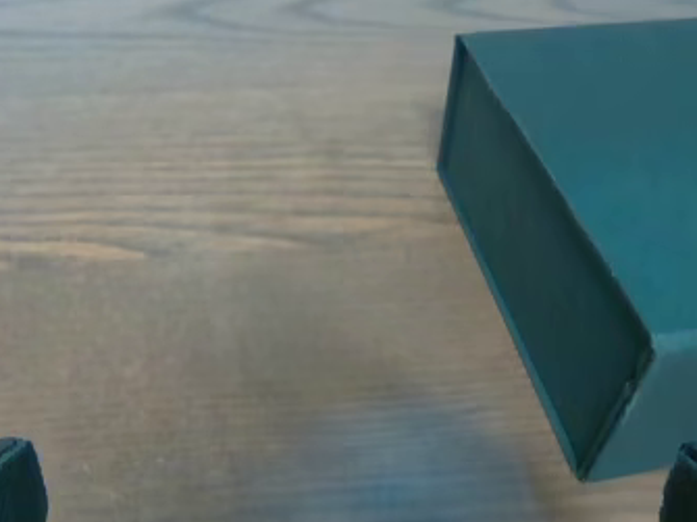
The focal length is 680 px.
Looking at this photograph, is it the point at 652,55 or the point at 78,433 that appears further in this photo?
the point at 652,55

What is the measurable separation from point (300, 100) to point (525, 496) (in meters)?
0.265

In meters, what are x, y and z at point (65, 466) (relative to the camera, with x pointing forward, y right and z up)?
(0.243, -0.101, -0.074)

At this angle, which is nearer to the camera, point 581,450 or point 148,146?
point 581,450

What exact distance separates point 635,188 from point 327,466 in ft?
0.481

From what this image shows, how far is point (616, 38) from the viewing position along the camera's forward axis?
30.7 centimetres

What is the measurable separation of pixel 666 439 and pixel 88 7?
1.536 feet

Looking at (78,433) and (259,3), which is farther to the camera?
(259,3)

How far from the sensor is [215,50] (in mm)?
450

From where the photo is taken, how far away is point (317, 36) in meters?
0.469

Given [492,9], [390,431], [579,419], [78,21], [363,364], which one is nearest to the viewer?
[579,419]

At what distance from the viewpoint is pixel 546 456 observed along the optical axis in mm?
253

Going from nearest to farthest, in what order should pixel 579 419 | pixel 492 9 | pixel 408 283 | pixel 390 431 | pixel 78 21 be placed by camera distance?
pixel 579 419 < pixel 390 431 < pixel 408 283 < pixel 78 21 < pixel 492 9

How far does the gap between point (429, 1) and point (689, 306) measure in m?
0.387

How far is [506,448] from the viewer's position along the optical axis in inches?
10.02

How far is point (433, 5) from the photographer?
509mm

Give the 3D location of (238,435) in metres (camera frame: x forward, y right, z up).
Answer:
(0.255, -0.041, -0.065)

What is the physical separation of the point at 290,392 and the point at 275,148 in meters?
0.160

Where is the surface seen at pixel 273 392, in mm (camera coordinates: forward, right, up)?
(268, -29, -51)

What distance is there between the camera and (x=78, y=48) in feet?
1.463

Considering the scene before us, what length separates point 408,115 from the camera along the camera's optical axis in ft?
1.326

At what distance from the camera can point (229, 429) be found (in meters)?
0.256

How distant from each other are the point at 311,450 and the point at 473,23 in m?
0.359
